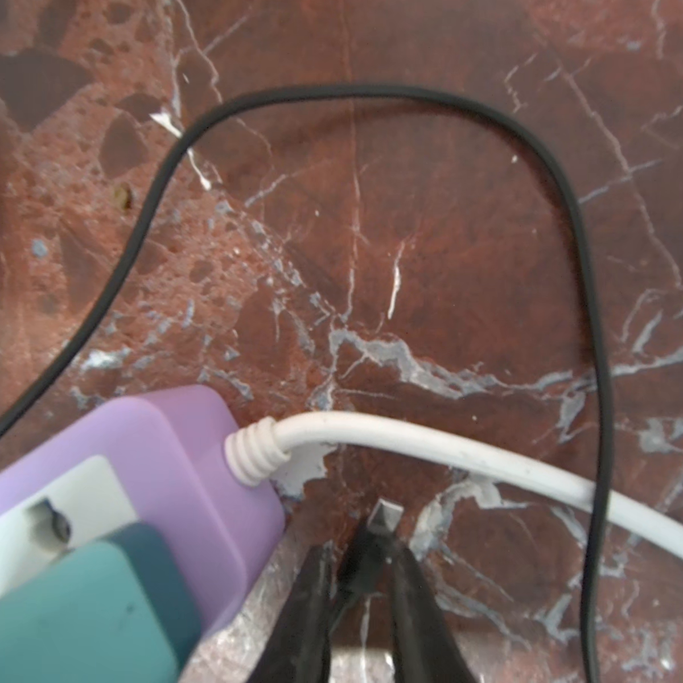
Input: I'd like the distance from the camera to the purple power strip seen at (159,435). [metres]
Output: 0.078
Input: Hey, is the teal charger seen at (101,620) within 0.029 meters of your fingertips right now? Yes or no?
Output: no
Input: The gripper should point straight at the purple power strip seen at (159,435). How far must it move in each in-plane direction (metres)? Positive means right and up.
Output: -0.041, 0.038
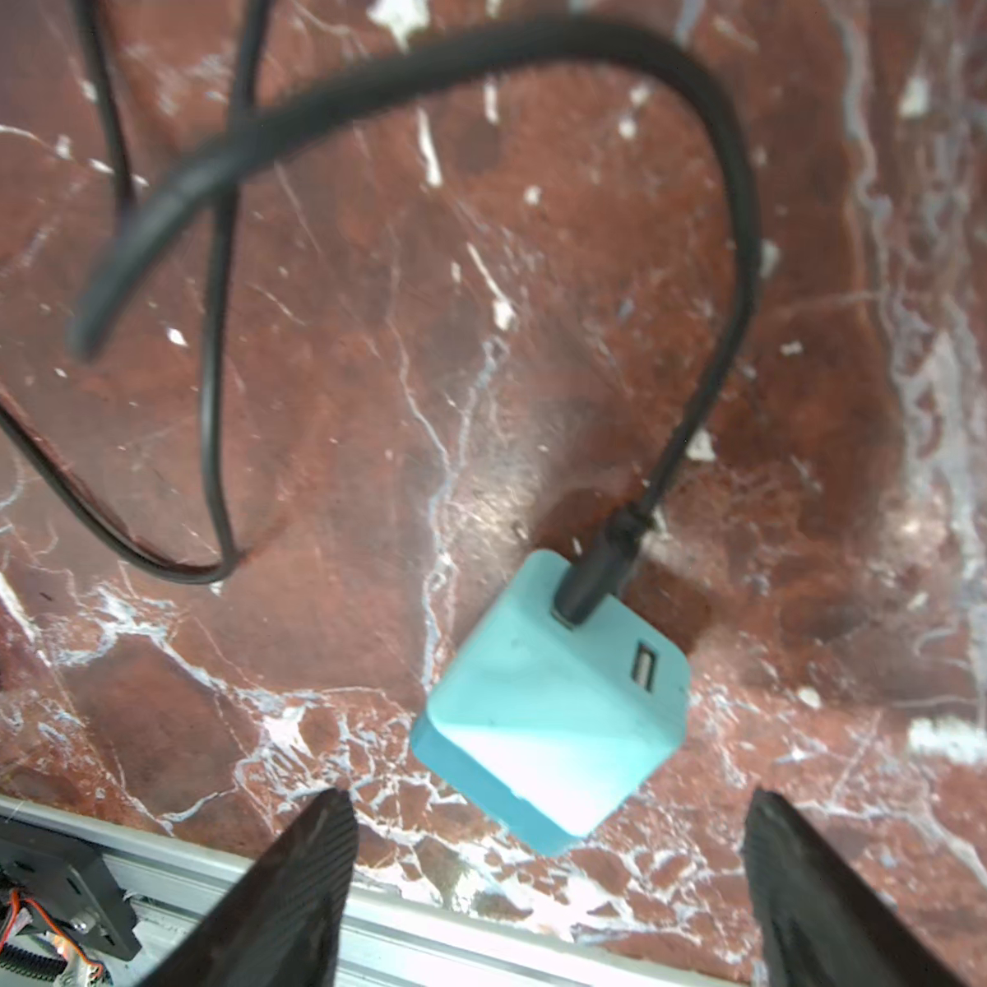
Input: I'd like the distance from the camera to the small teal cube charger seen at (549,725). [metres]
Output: 0.097
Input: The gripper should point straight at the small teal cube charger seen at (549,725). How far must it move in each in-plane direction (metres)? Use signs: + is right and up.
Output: 0.000, 0.012
